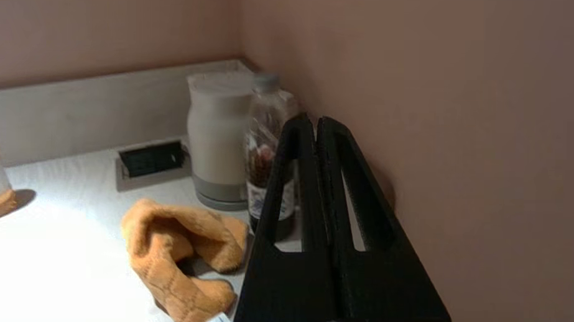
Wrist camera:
- Do you think the spot at (8, 218) or the spot at (89, 53) is closer to the camera?
- the spot at (8, 218)
- Give the depth of the spot at (356, 63) relative to the camera. In cm, please. A rough figure will do.
- 44 cm
- Has the spot at (252, 63) got more than 40 cm of space between it and the camera?
- yes
- How far is the spot at (12, 317) from me, looking through this camera? In cm, please. A rough figure will do.
- 46 cm
- Say how far the spot at (533, 103) is from the spot at (12, 317). In cm, please. A rough figure will do.
- 56 cm
- What distance is there between the spot at (8, 218) and the spot at (546, 229)? In cm, please. A rough figure will do.
- 70 cm
- Is the spot at (546, 229) in excess of 12 cm from the lens?
- yes
- Using depth, how far is the spot at (89, 53) from the spot at (356, 63)? In cm, please. A rough figure will do.
- 55 cm
